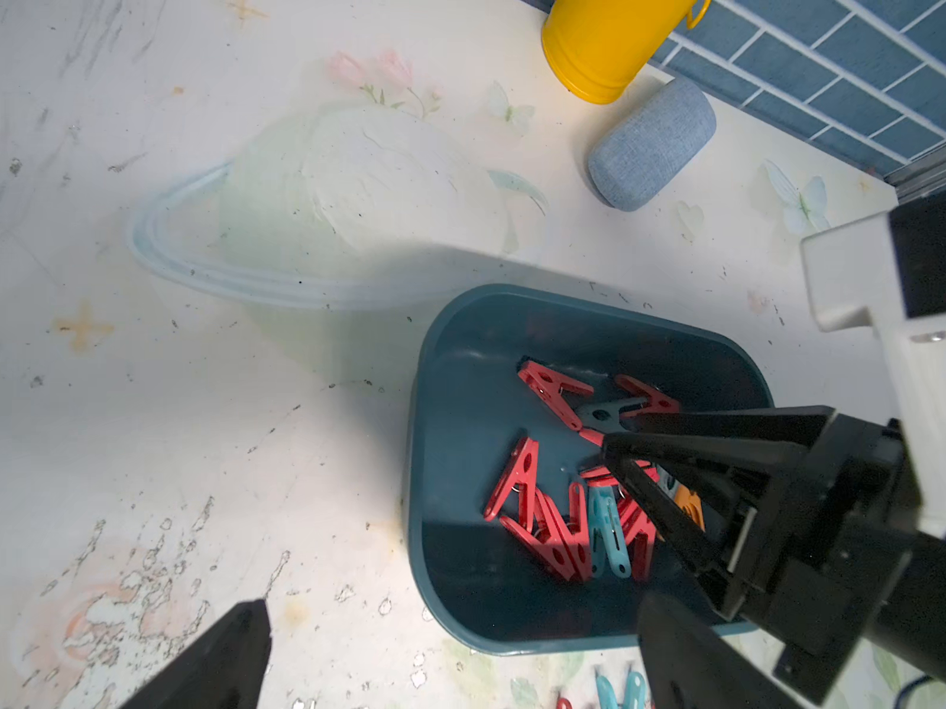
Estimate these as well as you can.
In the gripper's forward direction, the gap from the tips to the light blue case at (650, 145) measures 30.0 centimetres.
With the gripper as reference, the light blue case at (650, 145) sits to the right.
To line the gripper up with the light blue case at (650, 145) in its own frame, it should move 15.8 centimetres right and 9.9 centimetres up.
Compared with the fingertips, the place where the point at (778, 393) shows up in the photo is higher.
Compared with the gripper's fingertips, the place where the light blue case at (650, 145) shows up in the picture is higher.
